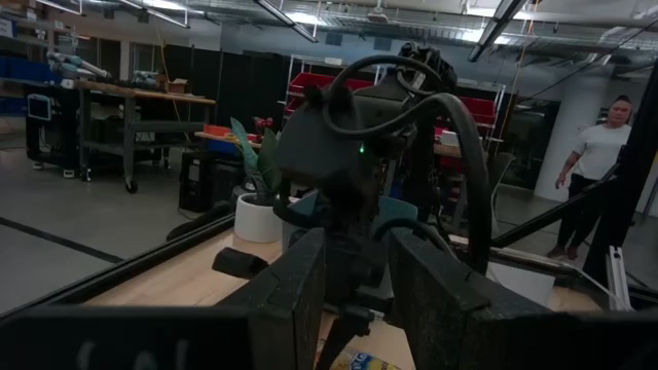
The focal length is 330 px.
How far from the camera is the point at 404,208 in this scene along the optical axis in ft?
2.214

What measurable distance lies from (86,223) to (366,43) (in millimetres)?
4076

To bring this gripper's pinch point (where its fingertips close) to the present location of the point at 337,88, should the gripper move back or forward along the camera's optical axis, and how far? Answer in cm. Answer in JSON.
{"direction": "forward", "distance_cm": 12.3}

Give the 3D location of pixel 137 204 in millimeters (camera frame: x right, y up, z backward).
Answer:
(-1821, -148, -3097)

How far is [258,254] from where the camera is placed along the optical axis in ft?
1.997

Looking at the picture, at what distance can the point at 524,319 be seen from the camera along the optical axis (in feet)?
0.147

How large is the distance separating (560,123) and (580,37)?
1.067 m

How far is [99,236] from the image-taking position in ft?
7.825

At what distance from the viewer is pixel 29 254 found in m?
2.040

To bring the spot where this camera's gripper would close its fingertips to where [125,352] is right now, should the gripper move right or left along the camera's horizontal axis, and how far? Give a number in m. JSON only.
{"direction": "left", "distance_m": 0.032}

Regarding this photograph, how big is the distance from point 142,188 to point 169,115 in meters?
0.926

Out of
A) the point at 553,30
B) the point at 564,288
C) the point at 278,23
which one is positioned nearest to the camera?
the point at 564,288

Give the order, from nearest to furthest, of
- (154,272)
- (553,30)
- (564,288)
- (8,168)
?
1. (154,272)
2. (564,288)
3. (8,168)
4. (553,30)

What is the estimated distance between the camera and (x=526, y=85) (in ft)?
14.591

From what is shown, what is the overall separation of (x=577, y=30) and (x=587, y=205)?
4.556 metres

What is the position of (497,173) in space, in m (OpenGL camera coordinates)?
(1.441, 0.131, -2.886)

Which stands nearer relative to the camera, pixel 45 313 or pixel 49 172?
pixel 45 313

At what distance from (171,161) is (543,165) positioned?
5.045 meters

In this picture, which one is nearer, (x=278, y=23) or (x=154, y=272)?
(x=154, y=272)

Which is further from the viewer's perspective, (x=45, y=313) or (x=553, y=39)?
(x=553, y=39)

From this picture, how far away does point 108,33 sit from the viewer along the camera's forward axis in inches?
180.51

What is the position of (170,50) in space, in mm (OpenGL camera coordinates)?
(-2073, 1764, -4240)

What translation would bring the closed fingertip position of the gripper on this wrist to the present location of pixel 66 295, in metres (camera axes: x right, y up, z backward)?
(-0.315, -0.104, -0.269)

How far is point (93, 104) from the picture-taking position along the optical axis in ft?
11.560

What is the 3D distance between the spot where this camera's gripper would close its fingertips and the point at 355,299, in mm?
167

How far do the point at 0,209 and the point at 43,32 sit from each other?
104.96 inches

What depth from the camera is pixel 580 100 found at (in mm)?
4371
